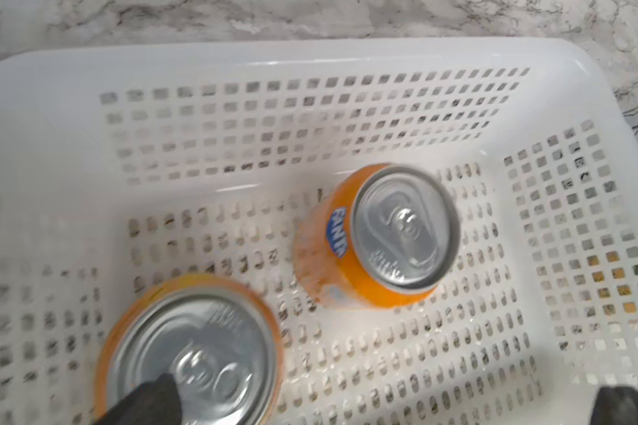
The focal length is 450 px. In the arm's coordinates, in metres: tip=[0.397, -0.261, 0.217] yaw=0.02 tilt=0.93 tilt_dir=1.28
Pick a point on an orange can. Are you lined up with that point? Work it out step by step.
Orange can: at (379, 237)
Going straight down, the gripper lands at: (257, 373)
Error right in the image ~ 0.031 m
Error up in the image ~ 0.052 m
Image right, in the arm's axes = (cos(yaw), sin(yaw)) = (cos(0.02), sin(0.02)) = (1.000, 0.020)
Image up, in the arm's axes = (-sin(yaw), cos(yaw)) = (-0.020, 1.000)
Move = error right * image right + error up * image up = 0.031 * (1.000, 0.020) + 0.052 * (-0.020, 1.000) = (0.030, 0.053) m
Goal = tip + move = (0.397, -0.261) + (0.030, 0.053) = (0.427, -0.208) m
Length of the move = sqrt(0.030**2 + 0.053**2) = 0.061 m
Lined up (within 0.02 m)? 0.061 >= 0.02, so no
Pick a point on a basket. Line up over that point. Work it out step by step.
Basket: at (128, 166)
Going straight down, the gripper lands at: (257, 373)
Error right in the image ~ -0.082 m
Error up in the image ~ 0.095 m
Image right, in the arm's axes = (cos(yaw), sin(yaw)) = (cos(0.02), sin(0.02)) = (1.000, 0.020)
Image up, in the arm's axes = (-sin(yaw), cos(yaw)) = (-0.020, 1.000)
Move = error right * image right + error up * image up = -0.082 * (1.000, 0.020) + 0.095 * (-0.020, 1.000) = (-0.084, 0.093) m
Goal = tip + move = (0.397, -0.261) + (-0.084, 0.093) = (0.313, -0.168) m
Length of the move = sqrt((-0.084)**2 + 0.093**2) = 0.125 m
Lined up before the move (within 0.02 m)? 0.125 >= 0.02, so no
